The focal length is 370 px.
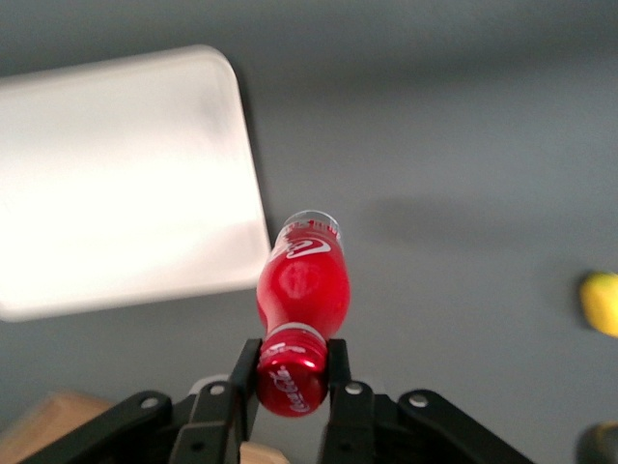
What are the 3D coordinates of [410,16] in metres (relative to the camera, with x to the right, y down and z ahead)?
(0.101, -0.224, 0.384)

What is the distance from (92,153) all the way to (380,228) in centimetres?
34.7

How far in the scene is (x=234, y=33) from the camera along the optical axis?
39.0 cm

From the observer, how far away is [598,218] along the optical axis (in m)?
0.438

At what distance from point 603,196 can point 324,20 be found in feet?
1.232

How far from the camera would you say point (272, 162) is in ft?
1.397

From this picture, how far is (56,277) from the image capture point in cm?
46.7

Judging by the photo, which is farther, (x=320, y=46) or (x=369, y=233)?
(x=369, y=233)

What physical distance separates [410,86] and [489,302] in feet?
0.920

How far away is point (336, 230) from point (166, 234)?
0.257 m

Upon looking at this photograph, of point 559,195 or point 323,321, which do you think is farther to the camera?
point 559,195

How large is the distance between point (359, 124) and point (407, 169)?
0.076 meters

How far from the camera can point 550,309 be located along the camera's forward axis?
47.0 cm

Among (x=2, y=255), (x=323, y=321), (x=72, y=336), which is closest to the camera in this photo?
(x=323, y=321)

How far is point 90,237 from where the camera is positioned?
0.453 metres

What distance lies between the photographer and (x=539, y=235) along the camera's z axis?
1.456ft

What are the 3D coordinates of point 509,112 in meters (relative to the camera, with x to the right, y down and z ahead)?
(0.216, -0.132, 0.407)

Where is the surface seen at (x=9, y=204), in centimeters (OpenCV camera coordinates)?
(-36.5, -3.4, 44.2)

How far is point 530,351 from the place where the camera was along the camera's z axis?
1.595 feet

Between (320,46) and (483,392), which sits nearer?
(320,46)

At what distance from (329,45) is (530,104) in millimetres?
229

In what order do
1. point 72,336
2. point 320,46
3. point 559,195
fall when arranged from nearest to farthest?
point 320,46, point 559,195, point 72,336

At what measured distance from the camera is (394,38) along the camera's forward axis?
1.276ft
